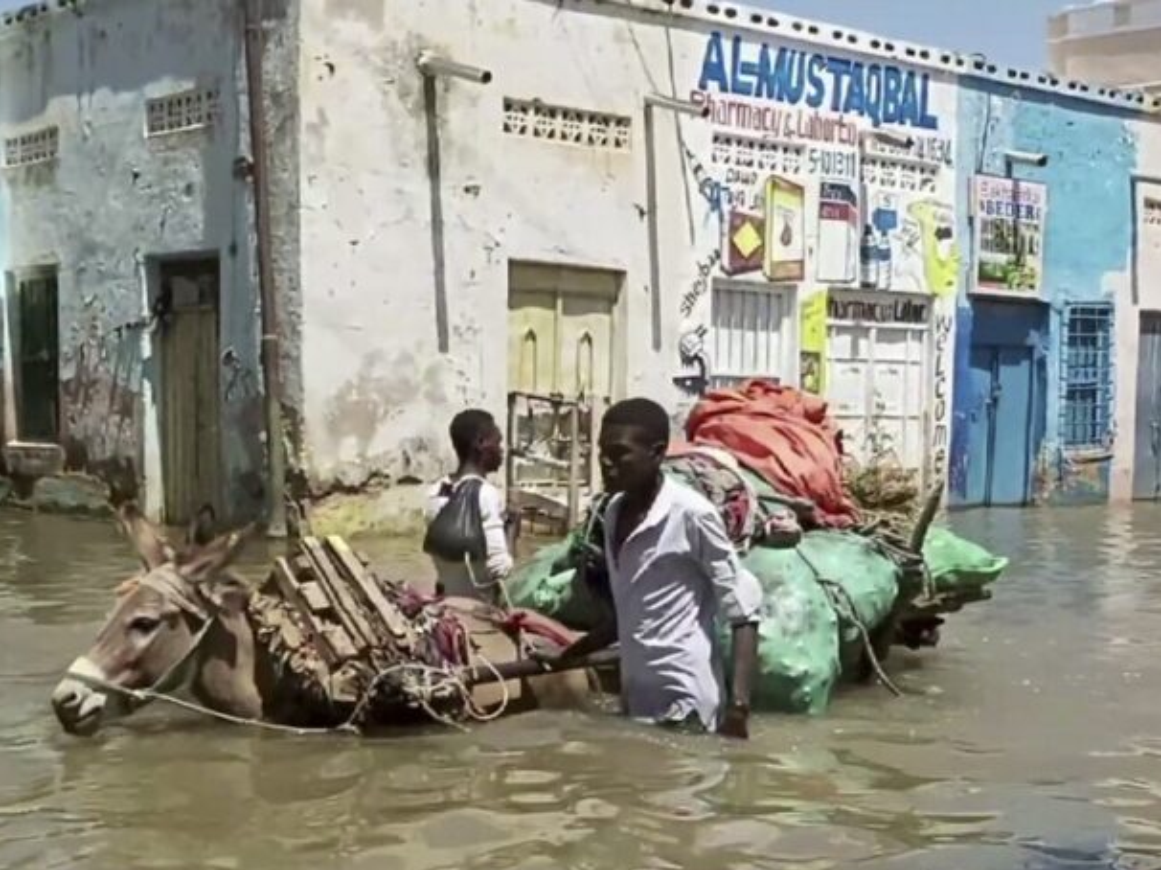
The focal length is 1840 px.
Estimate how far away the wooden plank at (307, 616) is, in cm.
632.0
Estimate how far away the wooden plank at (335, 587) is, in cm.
628.9
